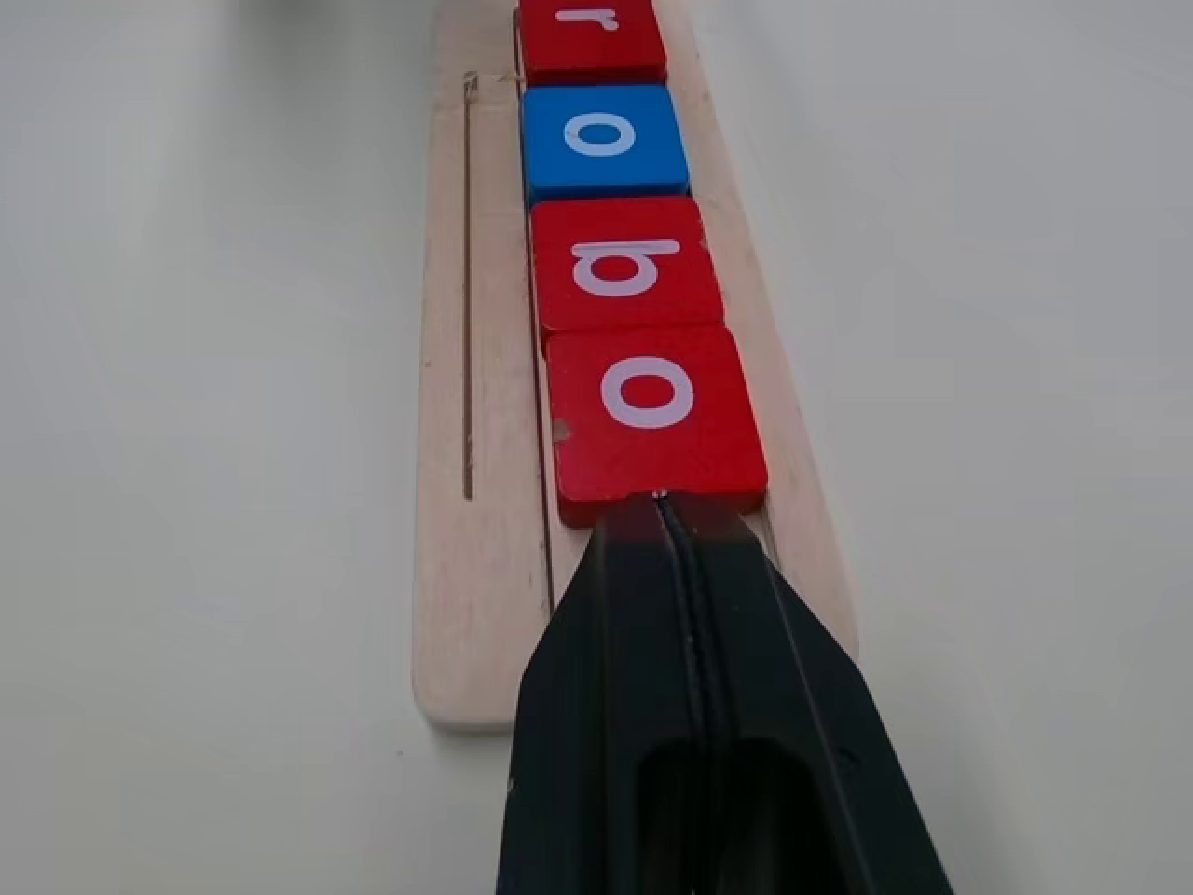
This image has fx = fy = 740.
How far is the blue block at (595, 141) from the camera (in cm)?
15.2
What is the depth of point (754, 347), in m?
0.13
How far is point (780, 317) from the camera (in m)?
0.14
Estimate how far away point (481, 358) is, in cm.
13.0
